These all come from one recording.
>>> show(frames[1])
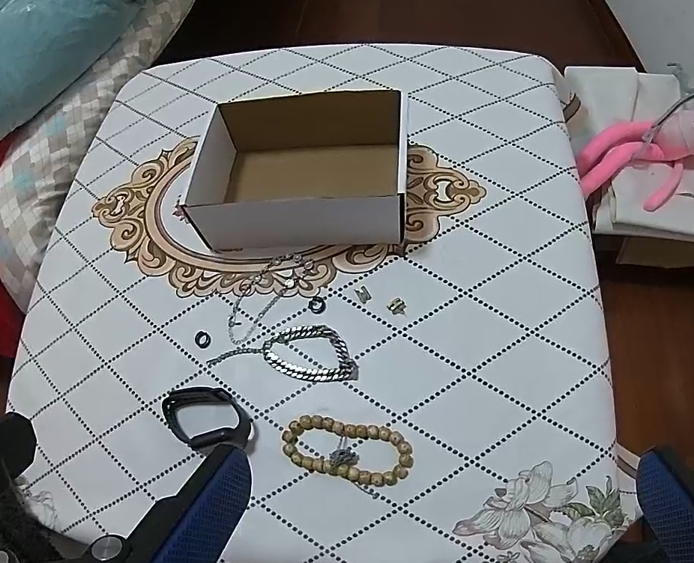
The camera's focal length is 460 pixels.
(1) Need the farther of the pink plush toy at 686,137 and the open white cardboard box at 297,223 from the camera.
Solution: the pink plush toy
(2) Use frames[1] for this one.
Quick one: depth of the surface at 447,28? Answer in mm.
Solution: 1222 mm
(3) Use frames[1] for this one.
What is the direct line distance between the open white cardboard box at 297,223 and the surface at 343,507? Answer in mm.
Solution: 221 mm
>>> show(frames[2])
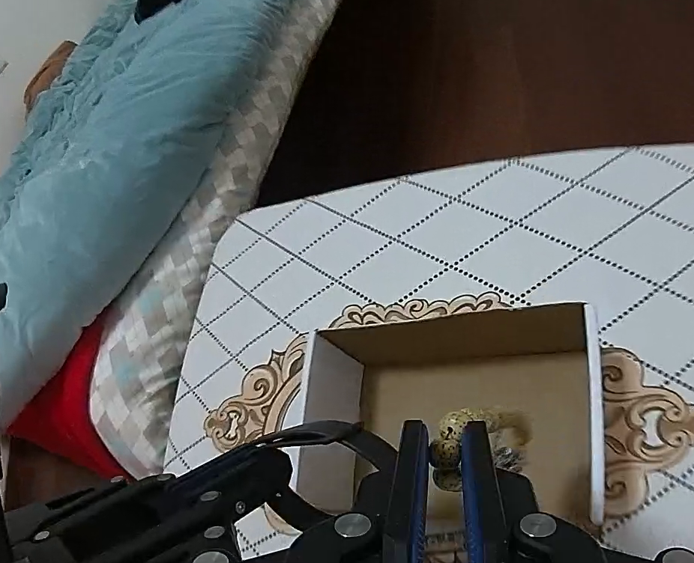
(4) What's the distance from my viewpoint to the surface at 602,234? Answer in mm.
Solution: 308 mm
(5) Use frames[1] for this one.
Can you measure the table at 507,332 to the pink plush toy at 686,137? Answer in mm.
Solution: 652 mm
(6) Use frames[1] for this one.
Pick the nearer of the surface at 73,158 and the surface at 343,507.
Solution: the surface at 343,507
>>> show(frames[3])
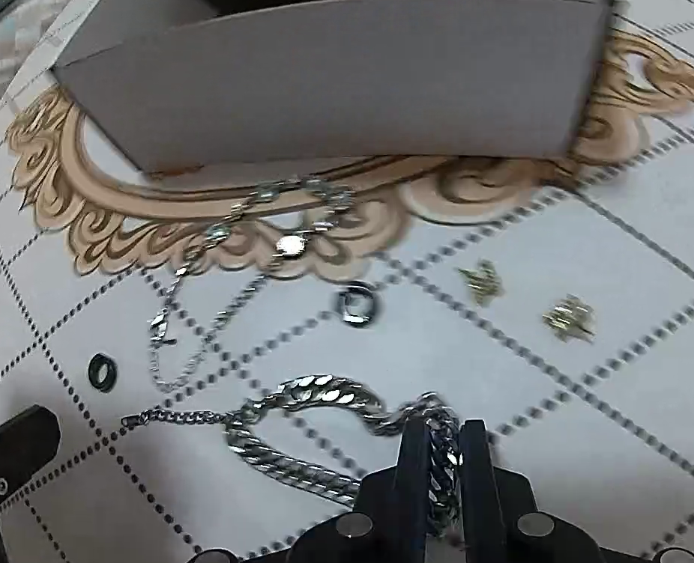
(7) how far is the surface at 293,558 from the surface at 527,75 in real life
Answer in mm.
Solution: 130 mm
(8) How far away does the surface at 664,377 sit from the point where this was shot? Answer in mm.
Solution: 114 mm
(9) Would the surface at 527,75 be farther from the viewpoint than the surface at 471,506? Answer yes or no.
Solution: yes
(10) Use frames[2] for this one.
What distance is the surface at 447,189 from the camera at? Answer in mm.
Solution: 400 mm
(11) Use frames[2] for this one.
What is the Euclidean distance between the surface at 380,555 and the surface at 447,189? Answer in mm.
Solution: 363 mm
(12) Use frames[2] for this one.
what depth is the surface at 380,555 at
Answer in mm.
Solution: 73 mm
